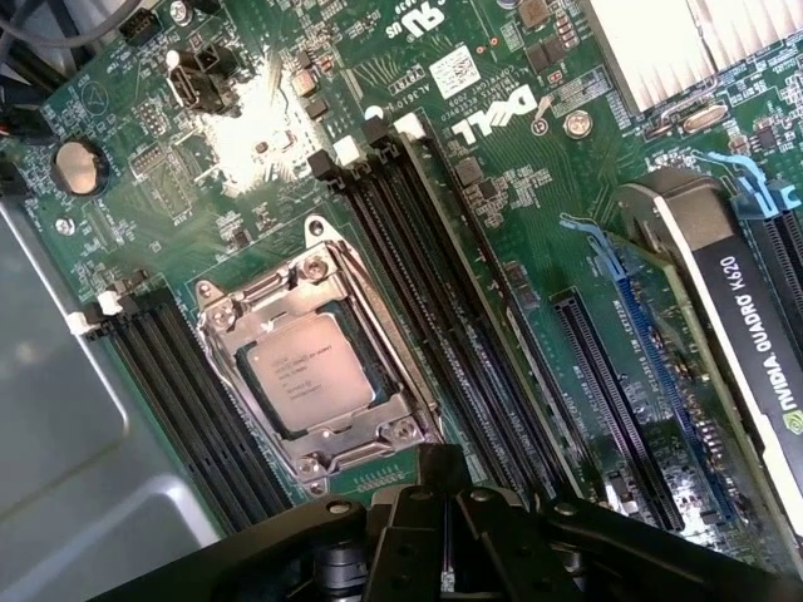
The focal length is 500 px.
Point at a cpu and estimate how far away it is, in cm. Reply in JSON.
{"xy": [310, 371], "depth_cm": 18.7}
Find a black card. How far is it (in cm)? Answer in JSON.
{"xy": [740, 326], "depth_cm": 9.0}
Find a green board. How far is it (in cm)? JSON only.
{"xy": [527, 188], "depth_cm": 16.0}
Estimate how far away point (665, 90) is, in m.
0.13
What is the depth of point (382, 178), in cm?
16.5
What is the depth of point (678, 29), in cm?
13.0
